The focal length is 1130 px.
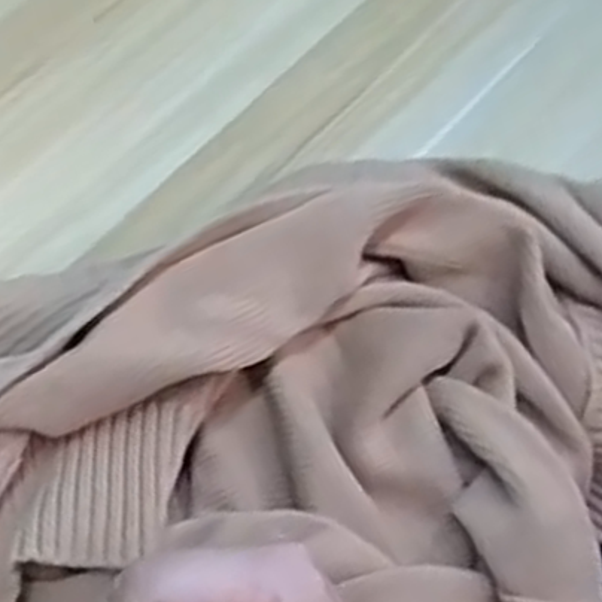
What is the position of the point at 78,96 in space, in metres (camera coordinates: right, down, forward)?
(-0.121, -0.110, 0.618)

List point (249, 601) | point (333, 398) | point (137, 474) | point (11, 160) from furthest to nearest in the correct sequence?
1. point (11, 160)
2. point (333, 398)
3. point (137, 474)
4. point (249, 601)

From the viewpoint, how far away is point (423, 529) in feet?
1.547

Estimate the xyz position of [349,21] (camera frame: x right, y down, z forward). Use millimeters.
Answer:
(26, -157, 664)

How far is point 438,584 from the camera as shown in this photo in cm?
45.5

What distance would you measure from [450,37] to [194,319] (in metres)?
0.279

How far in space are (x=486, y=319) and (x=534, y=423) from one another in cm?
5.0

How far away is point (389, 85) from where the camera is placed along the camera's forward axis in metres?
0.640

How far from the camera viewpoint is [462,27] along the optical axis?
2.155 ft

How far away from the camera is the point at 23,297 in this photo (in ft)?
1.685

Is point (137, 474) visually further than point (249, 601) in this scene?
Yes

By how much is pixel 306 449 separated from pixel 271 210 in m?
0.101

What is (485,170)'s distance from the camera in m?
0.557

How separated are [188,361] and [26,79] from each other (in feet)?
0.794

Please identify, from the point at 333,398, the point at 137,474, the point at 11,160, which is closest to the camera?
the point at 137,474

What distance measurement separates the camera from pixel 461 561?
1.545ft

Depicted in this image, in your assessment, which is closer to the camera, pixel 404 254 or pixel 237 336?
pixel 237 336

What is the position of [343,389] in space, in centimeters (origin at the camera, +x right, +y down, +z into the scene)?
(1.8, 4.0, 49.7)

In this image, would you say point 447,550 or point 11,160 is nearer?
point 447,550

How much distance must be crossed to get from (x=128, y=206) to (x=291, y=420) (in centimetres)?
18.4

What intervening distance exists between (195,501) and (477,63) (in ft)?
0.984

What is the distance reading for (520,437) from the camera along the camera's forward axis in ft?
1.594

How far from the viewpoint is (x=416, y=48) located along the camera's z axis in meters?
0.652
